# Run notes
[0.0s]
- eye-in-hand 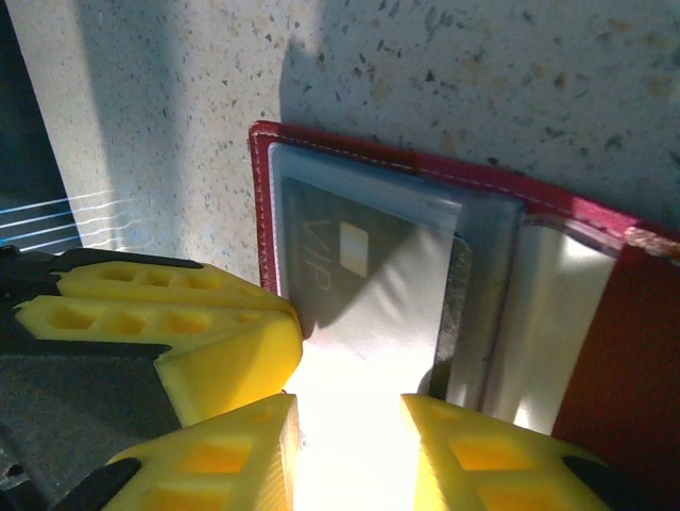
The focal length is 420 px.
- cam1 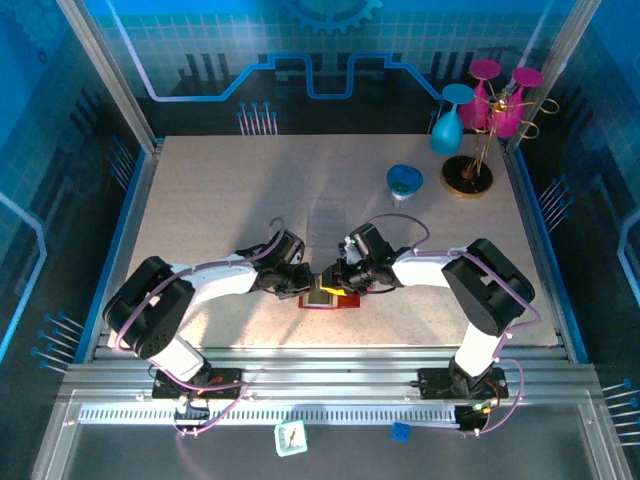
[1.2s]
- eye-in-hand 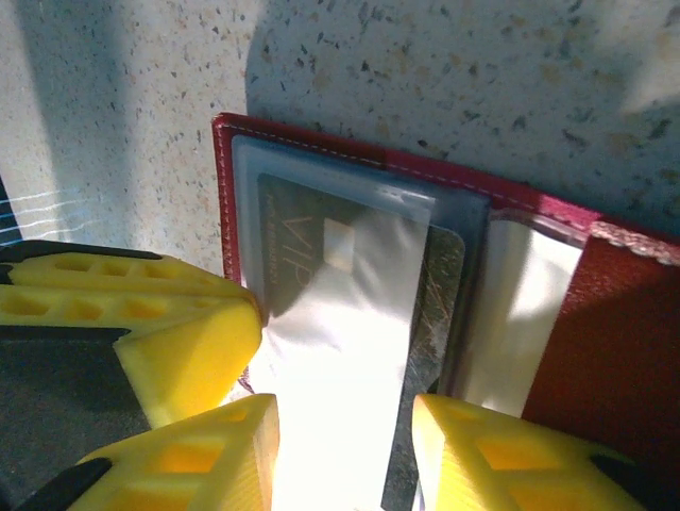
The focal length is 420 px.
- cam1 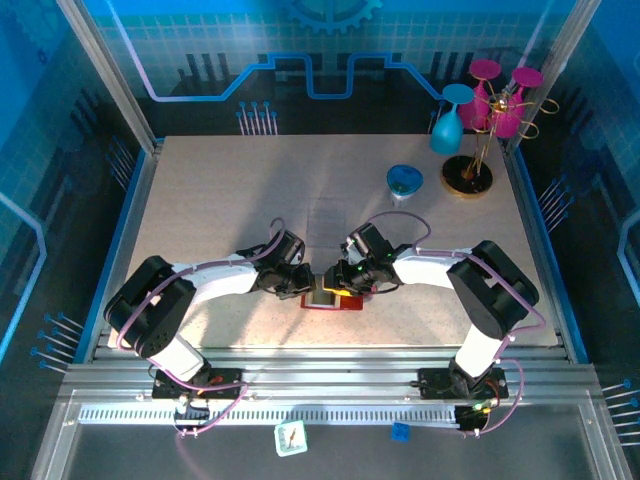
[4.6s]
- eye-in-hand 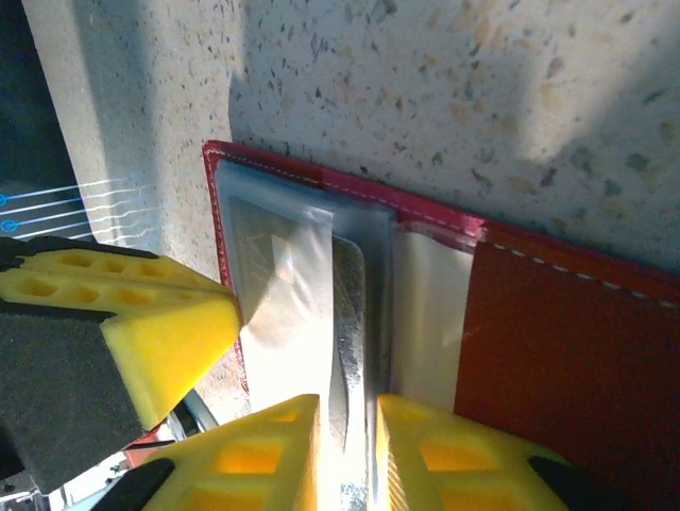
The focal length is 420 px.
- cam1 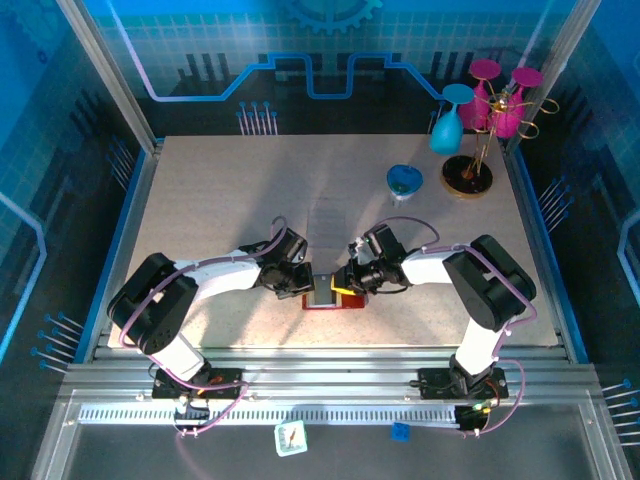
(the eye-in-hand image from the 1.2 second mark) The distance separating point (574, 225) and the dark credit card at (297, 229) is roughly 2.3 in.
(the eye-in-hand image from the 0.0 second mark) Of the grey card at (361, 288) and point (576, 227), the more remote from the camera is the grey card at (361, 288).
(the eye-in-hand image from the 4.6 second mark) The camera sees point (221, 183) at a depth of 4.5 in.
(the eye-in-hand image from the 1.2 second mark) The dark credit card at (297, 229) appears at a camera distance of 3.9 in.
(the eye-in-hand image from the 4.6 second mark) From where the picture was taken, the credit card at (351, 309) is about 3.4 in away.
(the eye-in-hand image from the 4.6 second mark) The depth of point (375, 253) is 3.1 in.
